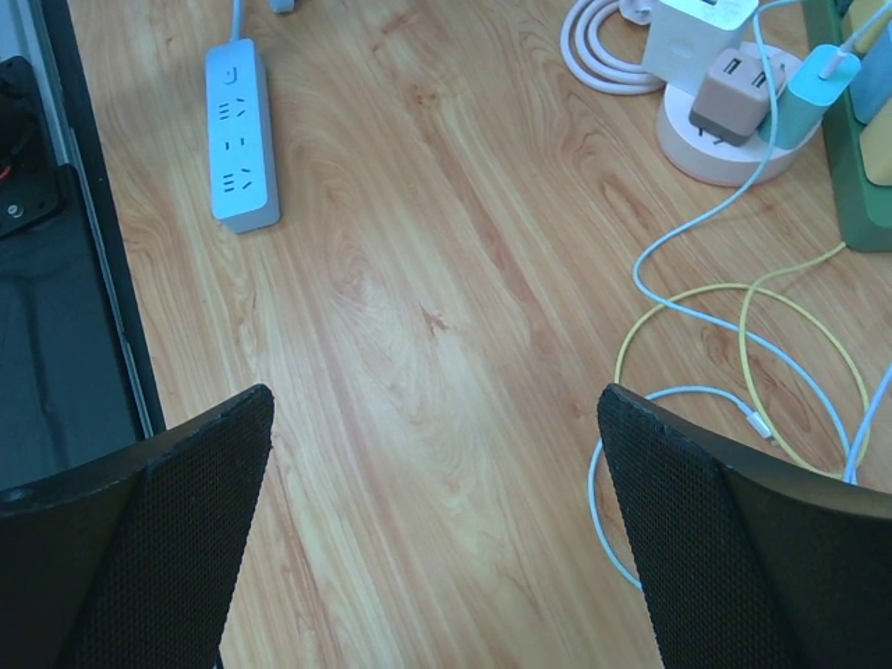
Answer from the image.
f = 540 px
1. Distance the end effector must still advance to draw even with the teal plug at (810, 94)? A rough figure will do.
roughly 22 cm
2. How far to the left or right of where the gripper is pointing is the light blue plug at (869, 91)? A rough figure will do.
right 26 cm
3. distance left right from fingers to the teal plug at (810, 94)? A rough figure will do.
right 21 cm
4. How much does the wrist need to advance for the fingertips to be even with the light blue plug at (869, 91)? A rough figure will do.
roughly 24 cm
